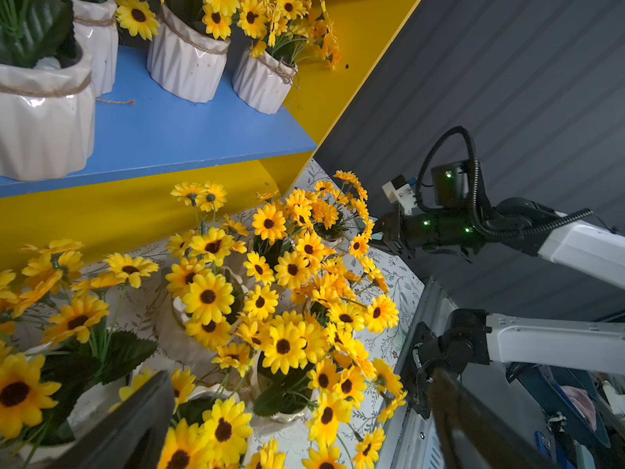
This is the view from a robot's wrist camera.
Between point (184,335) and point (564,241), which is at greater depth? Reply in plain English.
Of the two, point (184,335) and point (564,241), the farther is point (564,241).
Need to know if point (190,188) is further from the camera than point (78,58). True or false?
True.
Find the depth of point (237,110). In centimetres, please. Reply in plain English.
Point (237,110) lies at roughly 41.4 centimeters from the camera.
Between point (483,303) and point (230,160), which is further from where the shot was taken? Reply in plain English.
Comparing how far point (230,160) and point (483,303) are from the camera, the farther is point (483,303).
Kindly provide the distance between point (78,58) and point (483,303). In centimetres, please. Reply in plain English.
Point (78,58) and point (483,303) sit about 90.5 centimeters from each other.
